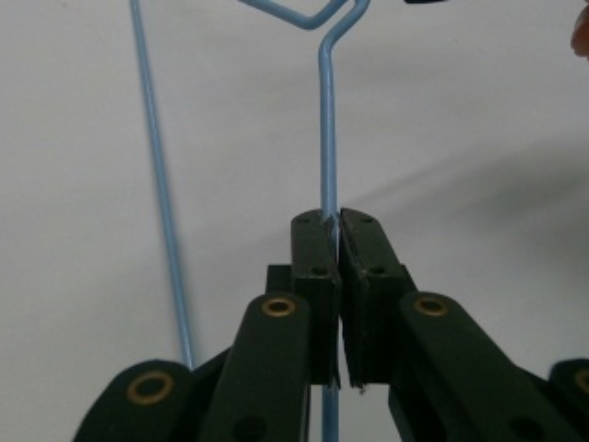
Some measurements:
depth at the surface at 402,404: 7.1 centimeters.
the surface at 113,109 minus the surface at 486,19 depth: -9.0 centimeters.
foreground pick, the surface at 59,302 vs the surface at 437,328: The surface at 437,328.
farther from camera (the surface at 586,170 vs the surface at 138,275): The surface at 586,170.
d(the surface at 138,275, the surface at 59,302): 3.1 centimeters.
